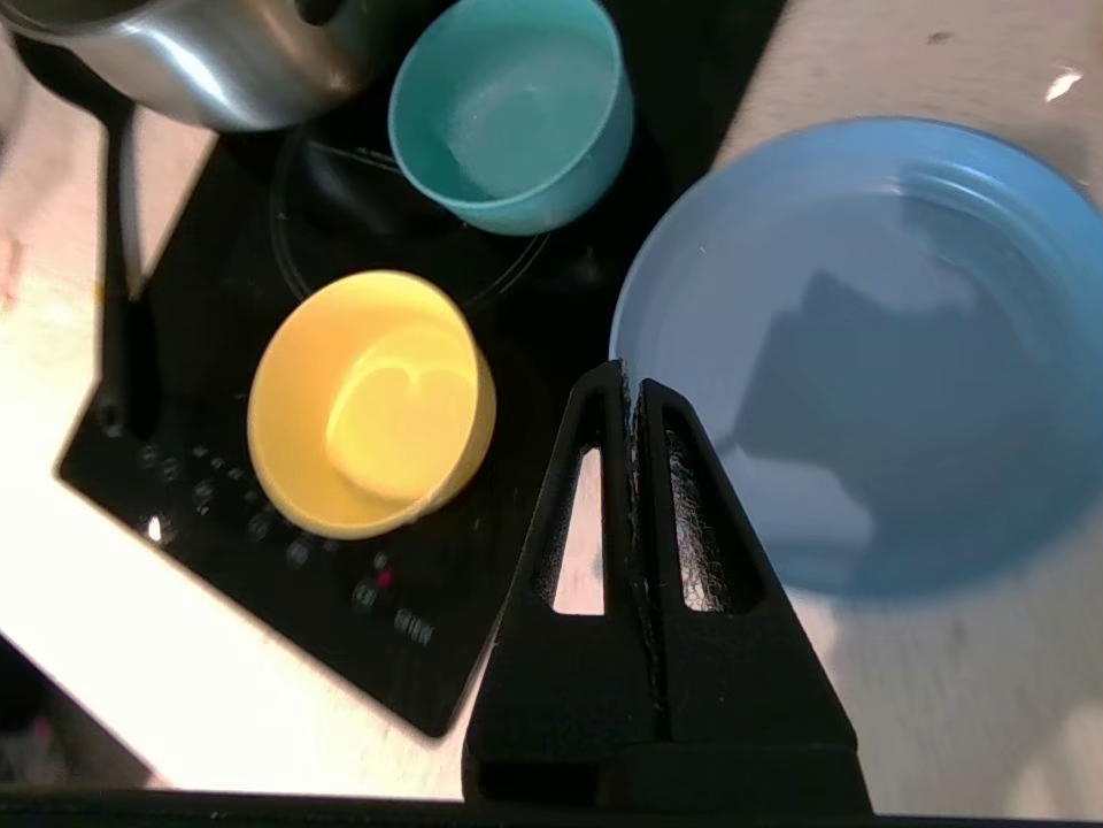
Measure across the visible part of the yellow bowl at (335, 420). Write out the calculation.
Real size ≈ 12.0 cm
Opposite edges: (252, 462), (478, 349)
Size in the image = √((478 − 252)² + (462 − 349)²) = 253 px
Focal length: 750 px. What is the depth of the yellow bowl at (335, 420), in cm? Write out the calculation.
Depth = focal length × real size / size in the image = 750 × 12.0 / 253 = 35.6 cm
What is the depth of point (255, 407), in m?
0.361
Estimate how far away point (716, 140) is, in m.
0.342
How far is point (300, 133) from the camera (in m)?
0.430
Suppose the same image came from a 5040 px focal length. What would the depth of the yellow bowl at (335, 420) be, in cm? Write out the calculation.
Depth = focal length × real size / size in the image = 5040 × 12.0 / 253 = 239.1 cm
